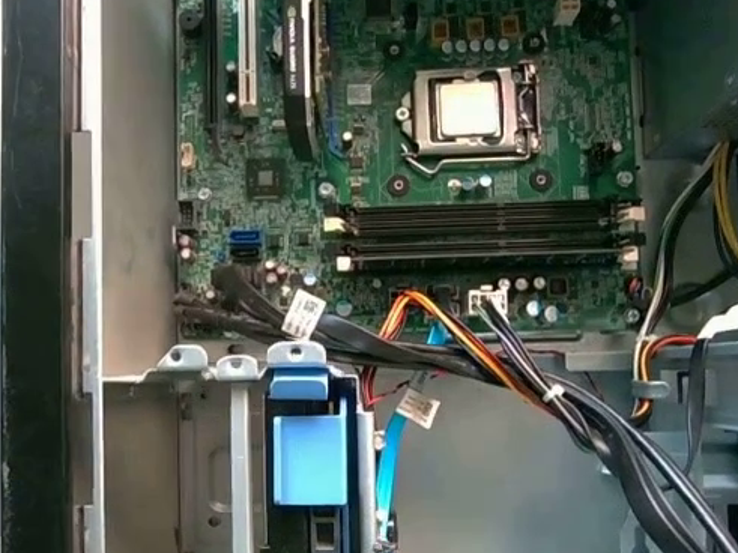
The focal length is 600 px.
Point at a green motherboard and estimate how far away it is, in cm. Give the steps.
Position in the image: (387, 205)
Opposite edges: (179, 160), (636, 160)
Apparent size = 636 - 179 = 457 px
Real size ≈ 24.3 cm
Distance = focal length × real size / apparent size = 600 × 24.3 / 457 = 31.9 cm
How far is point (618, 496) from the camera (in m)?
0.323
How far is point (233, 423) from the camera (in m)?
0.178
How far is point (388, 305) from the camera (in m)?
0.313
